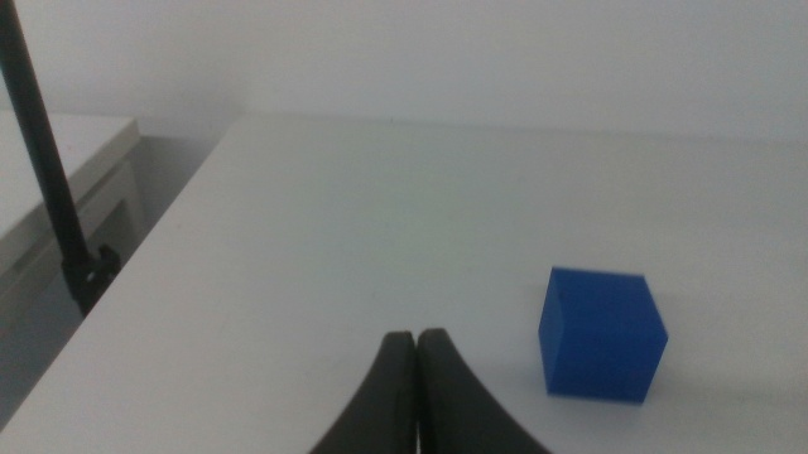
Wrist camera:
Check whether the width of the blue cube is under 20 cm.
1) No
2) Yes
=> 2
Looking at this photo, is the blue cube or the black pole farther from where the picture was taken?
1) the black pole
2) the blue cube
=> 1
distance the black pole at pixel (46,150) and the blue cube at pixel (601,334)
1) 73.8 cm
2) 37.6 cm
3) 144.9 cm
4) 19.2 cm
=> 2
